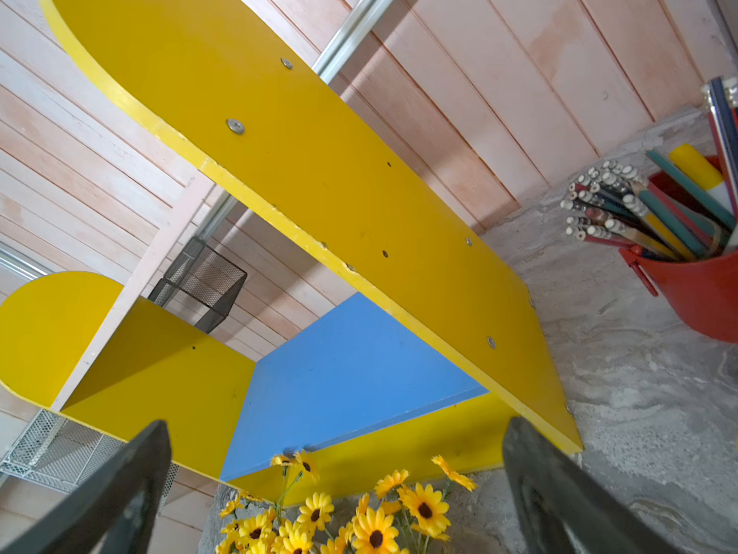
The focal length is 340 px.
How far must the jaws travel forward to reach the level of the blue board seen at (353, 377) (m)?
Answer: About 0.255 m along the axis.
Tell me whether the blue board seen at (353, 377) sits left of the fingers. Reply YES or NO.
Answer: NO
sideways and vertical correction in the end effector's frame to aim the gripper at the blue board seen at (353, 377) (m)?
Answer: You'd move 0.016 m to the right and 0.245 m down.
